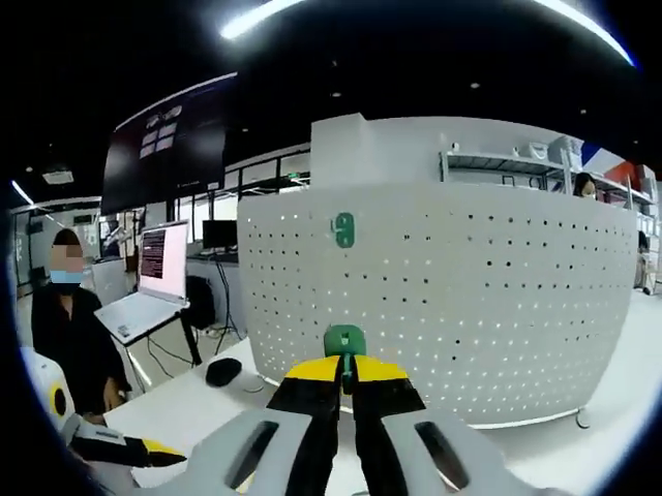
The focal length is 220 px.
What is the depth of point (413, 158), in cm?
247.3
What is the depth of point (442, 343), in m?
0.244
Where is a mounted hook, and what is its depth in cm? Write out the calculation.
Pixel: (344, 230)
Edge pixels: (342, 212), (345, 248)
Apparent size = sqrt((345 - 342)**2 + (248 - 212)**2) = 36 px
Actual size ~ 4.7 cm
Distance from the camera = focal length * actual size / apparent size = 220 * 4.7 / 36 = 28.7 cm
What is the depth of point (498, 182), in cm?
213.0
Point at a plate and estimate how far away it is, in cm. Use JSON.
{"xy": [446, 300], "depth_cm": 23.8}
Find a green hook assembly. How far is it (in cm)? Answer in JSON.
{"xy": [344, 340], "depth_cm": 12.2}
